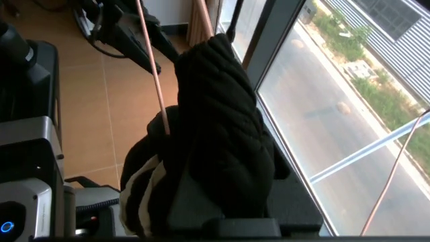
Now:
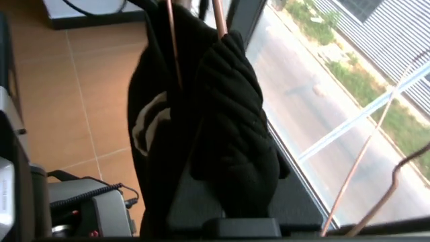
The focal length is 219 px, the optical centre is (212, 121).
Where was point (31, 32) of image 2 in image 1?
[69, 42]
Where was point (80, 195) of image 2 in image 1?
[100, 203]
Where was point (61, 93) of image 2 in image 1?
[90, 101]
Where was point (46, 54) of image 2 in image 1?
[80, 62]
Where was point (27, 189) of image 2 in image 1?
[60, 212]
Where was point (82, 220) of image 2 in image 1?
[99, 227]
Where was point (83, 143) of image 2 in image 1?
[106, 150]
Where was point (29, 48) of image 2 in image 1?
[66, 57]
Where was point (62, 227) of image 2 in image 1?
[81, 231]
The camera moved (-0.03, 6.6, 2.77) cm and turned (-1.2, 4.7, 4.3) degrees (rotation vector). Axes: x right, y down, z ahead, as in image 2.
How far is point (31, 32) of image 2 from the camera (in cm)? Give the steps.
Match in image 1: (69, 42)
Lens distortion: small
With the camera's turn undone = (69, 42) rotated by (1.2, -4.7, -4.3) degrees = (34, 44)
Shift in y = 44 - 32 = 12 px
Pixels from centre = 44 - 121 = -77 px
Depth = (focal length * move down - pixels from centre * move ahead) / shift = (219 * 6.6 - (-77) * 2.77) / 12 = (1445.4 - (-213.29)) / 12 = 1658.69 / 12 = 138.2 cm
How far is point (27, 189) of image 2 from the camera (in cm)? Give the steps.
Match in image 1: (60, 212)
Lens distortion: small
With the camera's turn undone = (60, 212) rotated by (1.2, -4.7, -4.3) degrees = (41, 224)
Shift in y = 224 - 189 = 35 px
Pixels from centre = 224 - 121 = 103 px
Depth = (focal length * move down - pixels from centre * move ahead) / shift = (219 * 6.6 - 103 * 2.77) / 35 = (1445.4 - 285.31) / 35 = 1160.09 / 35 = 33.1 cm
